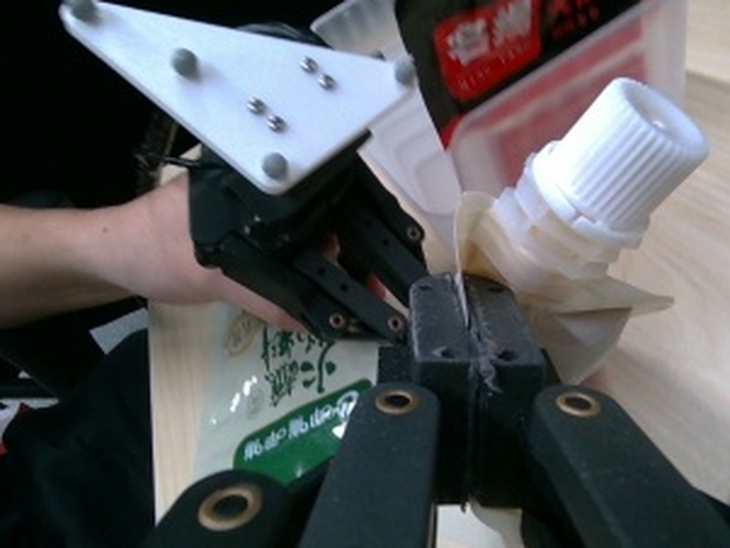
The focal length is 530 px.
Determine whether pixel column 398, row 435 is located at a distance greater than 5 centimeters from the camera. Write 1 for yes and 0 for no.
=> 1
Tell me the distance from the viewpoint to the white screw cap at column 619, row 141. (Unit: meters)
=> About 0.080 meters.
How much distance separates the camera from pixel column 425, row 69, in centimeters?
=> About 18.4 centimeters.
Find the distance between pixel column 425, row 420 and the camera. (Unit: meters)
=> About 0.066 meters.
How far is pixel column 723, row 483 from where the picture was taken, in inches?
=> About 6.1 inches.
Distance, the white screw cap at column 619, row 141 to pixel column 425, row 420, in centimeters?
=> About 5.3 centimeters.
